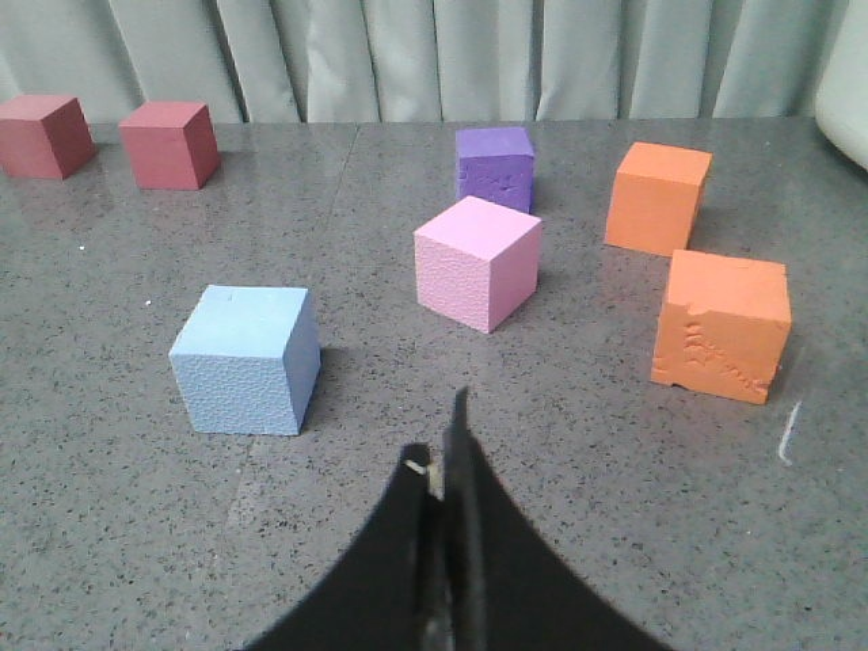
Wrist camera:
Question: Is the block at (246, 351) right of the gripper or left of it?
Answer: Left.

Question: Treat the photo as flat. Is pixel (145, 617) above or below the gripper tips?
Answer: Below.

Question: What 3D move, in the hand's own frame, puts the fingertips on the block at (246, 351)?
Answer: Left: 99mm, down: 70mm, forward: 215mm.

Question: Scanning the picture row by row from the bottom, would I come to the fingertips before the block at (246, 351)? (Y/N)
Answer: Y.

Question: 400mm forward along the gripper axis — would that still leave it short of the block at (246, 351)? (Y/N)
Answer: N.

